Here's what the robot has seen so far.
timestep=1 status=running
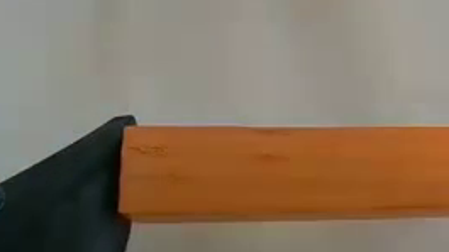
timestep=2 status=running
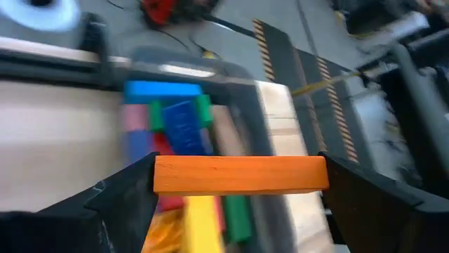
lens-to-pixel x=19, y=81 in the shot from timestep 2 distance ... 194 mm
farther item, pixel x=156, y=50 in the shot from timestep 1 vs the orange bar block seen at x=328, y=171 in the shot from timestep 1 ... Pixel x=156, y=50 in the shot from timestep 1
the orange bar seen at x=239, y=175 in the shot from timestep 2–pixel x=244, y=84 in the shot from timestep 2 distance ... 224 mm
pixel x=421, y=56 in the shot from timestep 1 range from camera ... 161 mm
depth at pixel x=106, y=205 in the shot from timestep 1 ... 91 mm
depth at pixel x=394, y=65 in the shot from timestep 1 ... 159 mm
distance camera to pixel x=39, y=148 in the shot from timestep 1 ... 143 mm
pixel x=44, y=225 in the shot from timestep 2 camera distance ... 42 mm
